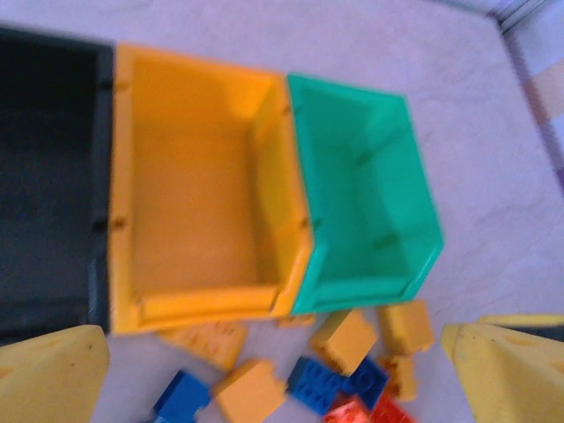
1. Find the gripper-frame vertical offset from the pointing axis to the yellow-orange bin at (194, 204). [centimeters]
The gripper should go 4.7 centimeters down.
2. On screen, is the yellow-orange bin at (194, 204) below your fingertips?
No.
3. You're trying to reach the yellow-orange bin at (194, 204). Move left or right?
Confirmed: left.
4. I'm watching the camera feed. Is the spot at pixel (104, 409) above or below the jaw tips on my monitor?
The spot at pixel (104, 409) appears below the jaw tips in the shot.
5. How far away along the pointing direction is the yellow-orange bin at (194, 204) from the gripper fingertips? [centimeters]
Estimated 19.3 centimeters.
